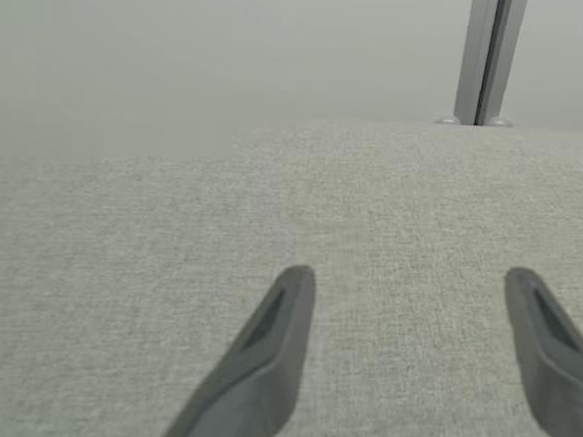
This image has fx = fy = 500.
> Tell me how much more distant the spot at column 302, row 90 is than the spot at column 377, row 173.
It's 36.3 centimetres deeper.
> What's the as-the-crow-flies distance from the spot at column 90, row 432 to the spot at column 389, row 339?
9.7 centimetres
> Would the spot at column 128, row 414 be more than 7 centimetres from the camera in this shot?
yes
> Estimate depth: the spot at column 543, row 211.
23.8 centimetres or so.
